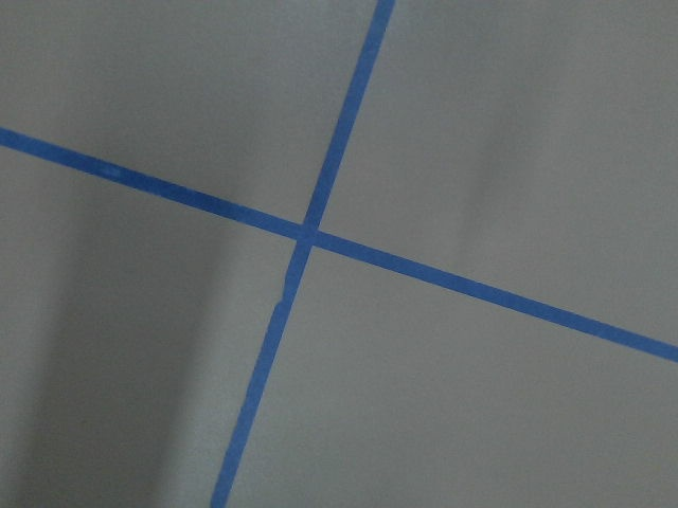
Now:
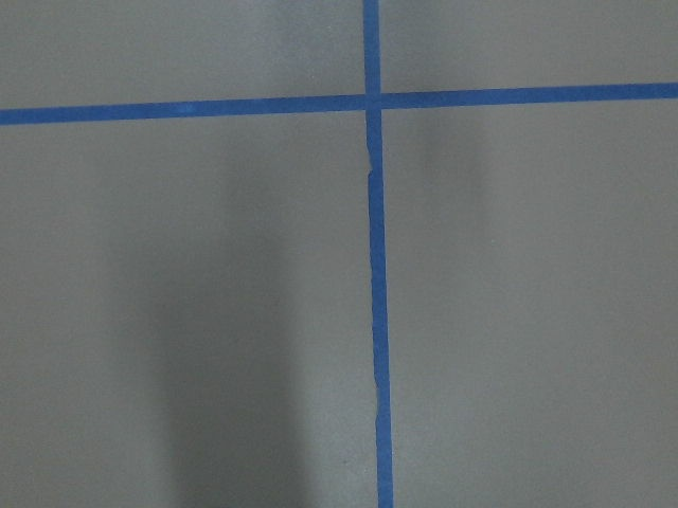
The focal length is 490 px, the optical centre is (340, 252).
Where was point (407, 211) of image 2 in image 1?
[301, 352]
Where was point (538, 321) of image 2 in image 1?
[387, 494]
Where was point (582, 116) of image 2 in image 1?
[497, 320]
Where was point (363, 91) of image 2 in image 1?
[300, 221]
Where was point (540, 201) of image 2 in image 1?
[430, 385]
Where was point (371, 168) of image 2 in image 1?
[281, 299]
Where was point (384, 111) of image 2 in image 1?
[313, 248]
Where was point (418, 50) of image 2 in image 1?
[369, 201]
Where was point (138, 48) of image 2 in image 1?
[80, 88]
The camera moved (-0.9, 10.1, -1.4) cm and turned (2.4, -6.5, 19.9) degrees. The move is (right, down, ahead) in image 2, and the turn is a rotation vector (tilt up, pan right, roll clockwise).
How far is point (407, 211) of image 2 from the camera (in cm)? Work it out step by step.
In image 1: (301, 352)
Lens distortion: small
Without the rotation = (301, 352) rotated by (-2.4, 6.5, -19.9) degrees = (396, 371)
Disparity in y = 371 - 211 = 160 px
Pixels from centre = 371 - 252 = 119 px
Depth = (focal length × move down - pixels from centre × move ahead) / disparity = (490 × 10.1 - 119 × (-1.4)) / 160 = (4949 - (-166.6)) / 160 = 5115.6 / 160 = 32.0 cm
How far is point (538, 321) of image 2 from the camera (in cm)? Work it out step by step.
In image 1: (387, 494)
Lens distortion: small
Without the rotation = (387, 494) rotated by (-2.4, 6.5, -19.9) degrees = (532, 485)
Disparity in y = 485 - 321 = 164 px
Pixels from centre = 485 - 252 = 233 px
Depth = (focal length × move down - pixels from centre × move ahead) / disparity = (490 × 10.1 - 233 × (-1.4)) / 164 = (4949 - (-326.2)) / 164 = 5275.2 / 164 = 32.2 cm
